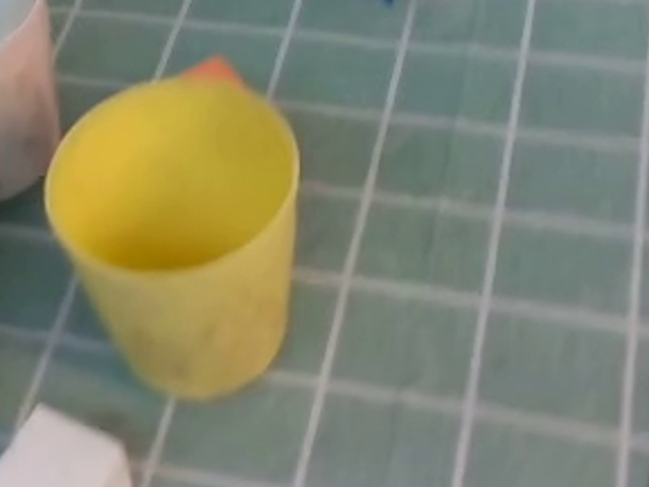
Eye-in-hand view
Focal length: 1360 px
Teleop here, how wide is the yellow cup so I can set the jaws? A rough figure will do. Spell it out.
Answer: Seven centimetres
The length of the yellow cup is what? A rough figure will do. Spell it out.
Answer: Eleven centimetres
